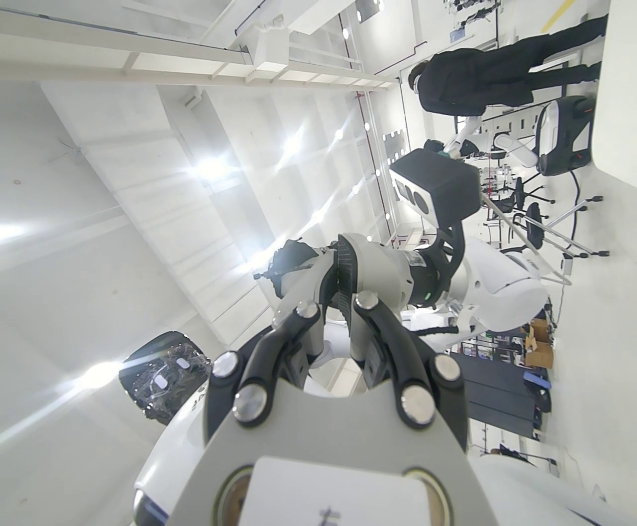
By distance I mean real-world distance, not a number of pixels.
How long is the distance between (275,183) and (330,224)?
2026 millimetres

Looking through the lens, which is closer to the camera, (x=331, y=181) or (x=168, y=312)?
(x=168, y=312)

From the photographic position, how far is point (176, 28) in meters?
3.693

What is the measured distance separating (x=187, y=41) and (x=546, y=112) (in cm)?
540.8

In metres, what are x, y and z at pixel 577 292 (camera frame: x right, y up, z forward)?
(2.626, -0.510, 2.433)

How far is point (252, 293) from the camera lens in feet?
18.913

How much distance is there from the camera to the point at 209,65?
4.041 meters

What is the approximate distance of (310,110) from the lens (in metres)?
6.059

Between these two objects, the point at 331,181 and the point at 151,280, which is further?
the point at 331,181

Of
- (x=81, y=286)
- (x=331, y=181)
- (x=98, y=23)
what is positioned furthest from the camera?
(x=331, y=181)

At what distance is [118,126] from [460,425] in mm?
5767

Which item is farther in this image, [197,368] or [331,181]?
[331,181]

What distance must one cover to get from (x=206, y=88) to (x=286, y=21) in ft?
6.371

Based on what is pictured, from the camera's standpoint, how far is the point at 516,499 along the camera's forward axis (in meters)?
0.217

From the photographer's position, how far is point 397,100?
23.548 feet

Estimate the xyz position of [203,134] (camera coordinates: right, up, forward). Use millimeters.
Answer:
(-2842, 2364, 4700)

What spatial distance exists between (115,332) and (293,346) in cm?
561.0

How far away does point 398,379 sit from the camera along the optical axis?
0.061 metres

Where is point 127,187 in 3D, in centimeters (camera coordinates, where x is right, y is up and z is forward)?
(-370.9, 104.2, 391.9)

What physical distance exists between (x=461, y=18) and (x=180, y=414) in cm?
813.8

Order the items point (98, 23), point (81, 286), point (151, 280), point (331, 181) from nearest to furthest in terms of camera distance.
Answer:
1. point (98, 23)
2. point (81, 286)
3. point (151, 280)
4. point (331, 181)

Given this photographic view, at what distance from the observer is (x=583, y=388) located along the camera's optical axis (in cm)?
230.9

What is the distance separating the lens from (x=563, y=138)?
1943 mm
